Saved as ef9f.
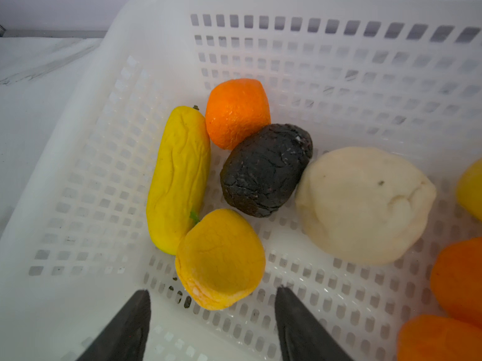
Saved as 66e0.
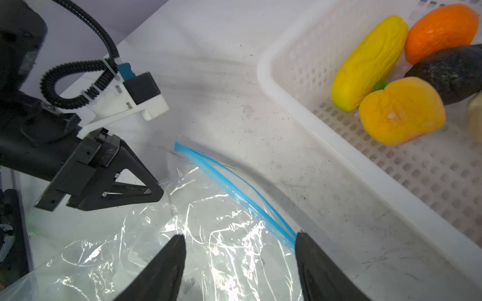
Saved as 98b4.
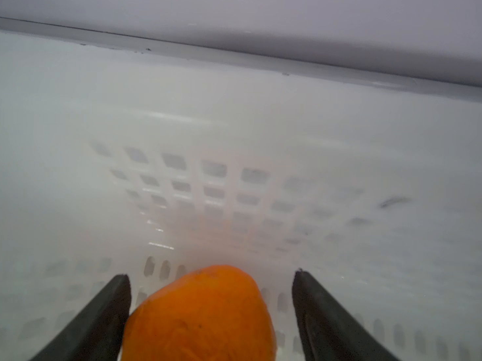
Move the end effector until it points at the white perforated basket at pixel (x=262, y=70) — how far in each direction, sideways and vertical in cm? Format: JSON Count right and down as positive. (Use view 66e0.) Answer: {"right_cm": 2.6, "down_cm": -7.5}
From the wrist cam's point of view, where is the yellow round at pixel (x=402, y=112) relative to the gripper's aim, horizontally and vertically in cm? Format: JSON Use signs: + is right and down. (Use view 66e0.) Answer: {"right_cm": 15.6, "down_cm": -4.2}
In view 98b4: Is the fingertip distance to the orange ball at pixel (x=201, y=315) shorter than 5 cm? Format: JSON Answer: {"estimate": true}
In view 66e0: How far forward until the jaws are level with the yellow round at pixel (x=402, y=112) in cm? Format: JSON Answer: {"estimate_cm": 9.2}
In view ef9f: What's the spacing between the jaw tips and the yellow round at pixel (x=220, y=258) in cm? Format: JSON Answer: {"estimate_cm": 3.9}
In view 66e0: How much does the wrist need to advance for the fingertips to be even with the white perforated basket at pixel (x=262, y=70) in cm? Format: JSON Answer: {"estimate_cm": 10.9}
